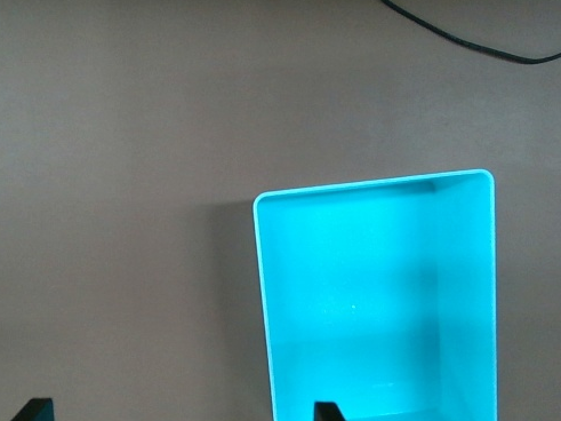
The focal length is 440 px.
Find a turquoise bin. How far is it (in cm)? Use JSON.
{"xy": [377, 270], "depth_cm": 53.8}
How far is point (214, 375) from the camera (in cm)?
55.4
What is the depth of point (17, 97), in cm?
51.2
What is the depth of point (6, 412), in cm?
56.0
